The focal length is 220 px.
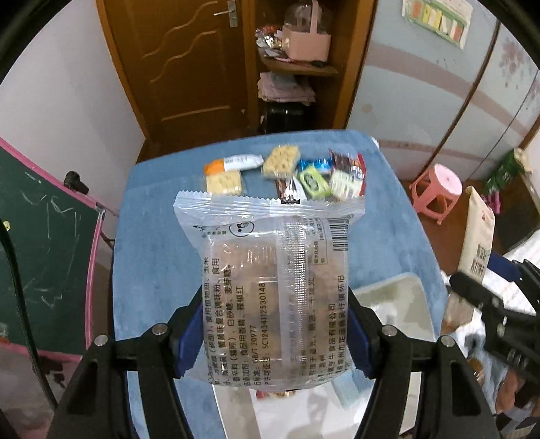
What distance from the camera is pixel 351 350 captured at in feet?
0.256

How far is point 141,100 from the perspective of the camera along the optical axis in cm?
117.7

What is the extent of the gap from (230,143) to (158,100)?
1202 mm

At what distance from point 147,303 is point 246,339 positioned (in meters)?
0.335

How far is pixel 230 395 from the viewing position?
23.0 centimetres

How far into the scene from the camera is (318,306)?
3.39 inches

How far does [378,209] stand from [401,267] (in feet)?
0.440

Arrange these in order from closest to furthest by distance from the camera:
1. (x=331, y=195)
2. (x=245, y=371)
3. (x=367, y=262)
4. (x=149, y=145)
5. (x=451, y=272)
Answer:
(x=245, y=371) < (x=367, y=262) < (x=331, y=195) < (x=451, y=272) < (x=149, y=145)

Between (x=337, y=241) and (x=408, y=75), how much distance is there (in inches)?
40.51

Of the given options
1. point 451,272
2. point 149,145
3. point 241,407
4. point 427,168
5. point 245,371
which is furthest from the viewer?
point 149,145

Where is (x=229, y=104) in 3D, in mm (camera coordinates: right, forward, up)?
(-293, 1394, 845)

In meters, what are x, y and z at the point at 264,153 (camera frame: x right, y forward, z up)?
(-0.014, 0.492, 0.156)

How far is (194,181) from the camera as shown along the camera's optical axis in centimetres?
45.2

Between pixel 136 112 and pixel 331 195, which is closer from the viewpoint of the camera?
pixel 331 195

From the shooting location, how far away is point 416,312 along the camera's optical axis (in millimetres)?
258

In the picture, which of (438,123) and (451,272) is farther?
(451,272)

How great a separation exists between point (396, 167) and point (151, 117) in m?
1.787

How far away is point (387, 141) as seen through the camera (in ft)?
3.339

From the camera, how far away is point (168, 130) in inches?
57.53

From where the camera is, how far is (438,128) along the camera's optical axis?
89.5 centimetres

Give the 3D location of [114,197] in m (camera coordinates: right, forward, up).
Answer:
(-0.946, 1.056, 0.150)

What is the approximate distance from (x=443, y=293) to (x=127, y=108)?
6.061ft

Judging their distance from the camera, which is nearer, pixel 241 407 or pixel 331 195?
pixel 241 407
